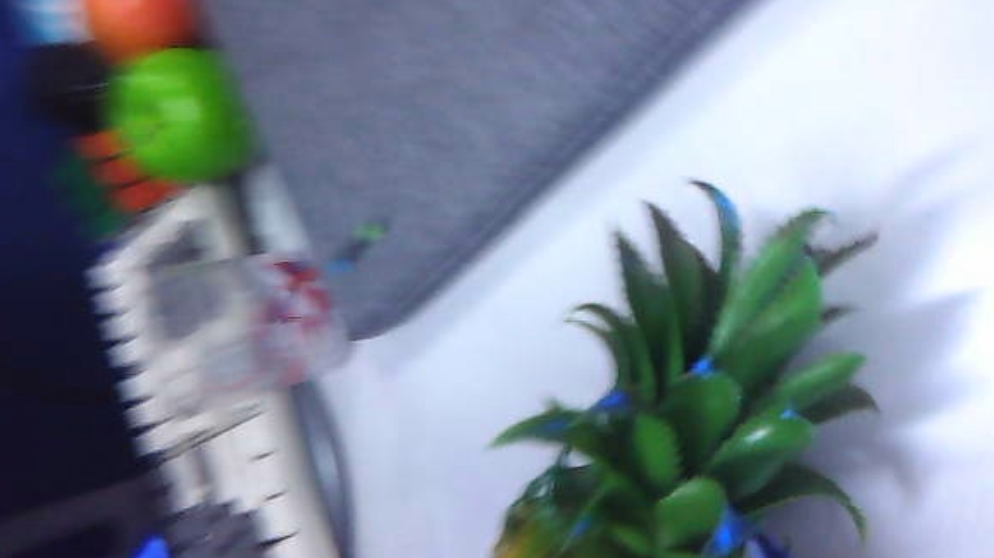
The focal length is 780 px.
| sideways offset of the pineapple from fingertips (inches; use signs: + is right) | 1.4 |
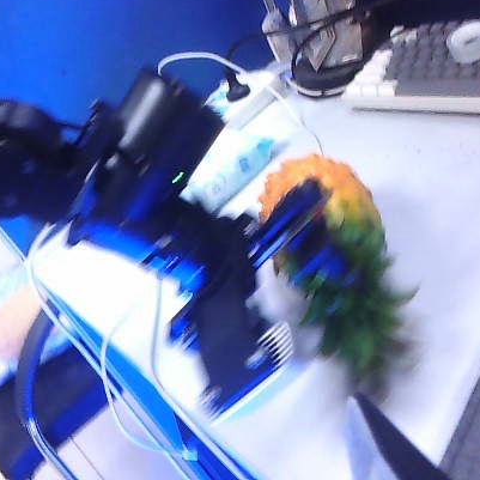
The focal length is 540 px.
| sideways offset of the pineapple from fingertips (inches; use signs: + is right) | 4.8 |
